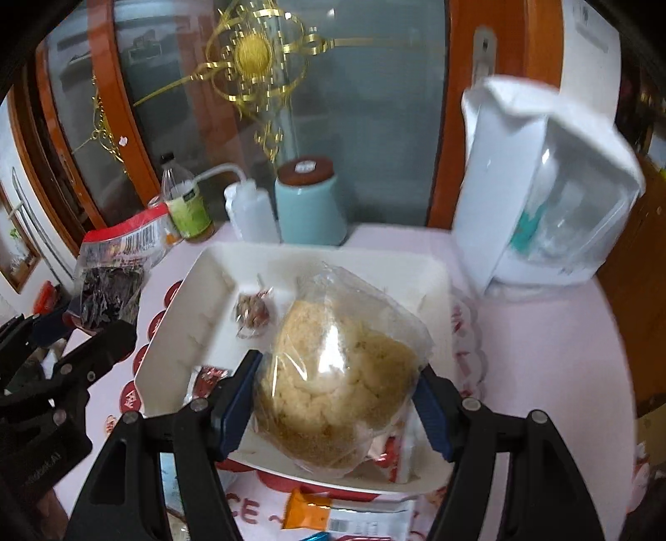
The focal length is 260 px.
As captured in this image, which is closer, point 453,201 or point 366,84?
point 366,84

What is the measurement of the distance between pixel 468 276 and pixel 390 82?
0.32m

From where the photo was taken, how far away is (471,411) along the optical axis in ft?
0.22

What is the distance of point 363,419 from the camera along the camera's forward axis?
0.289 feet

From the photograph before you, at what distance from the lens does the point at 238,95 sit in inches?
12.39

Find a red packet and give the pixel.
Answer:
(208, 381)

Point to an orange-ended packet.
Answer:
(308, 514)

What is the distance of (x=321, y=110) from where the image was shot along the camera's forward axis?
0.34 m

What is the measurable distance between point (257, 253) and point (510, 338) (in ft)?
1.22

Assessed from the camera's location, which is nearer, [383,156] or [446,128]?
[446,128]

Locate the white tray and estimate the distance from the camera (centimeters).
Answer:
(316,258), 31.0 centimeters

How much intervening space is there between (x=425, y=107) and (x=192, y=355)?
19.63 inches

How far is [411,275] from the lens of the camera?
0.30 meters

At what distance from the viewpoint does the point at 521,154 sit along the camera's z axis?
6.59 inches

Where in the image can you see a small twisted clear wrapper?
(252,310)

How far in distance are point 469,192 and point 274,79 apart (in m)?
0.34

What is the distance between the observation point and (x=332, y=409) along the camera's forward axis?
8.8 cm

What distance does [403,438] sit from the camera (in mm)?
218

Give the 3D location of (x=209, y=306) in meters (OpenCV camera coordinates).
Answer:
(-0.177, 0.028, 0.330)

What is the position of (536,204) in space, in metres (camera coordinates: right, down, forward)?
(0.243, -0.099, 0.221)
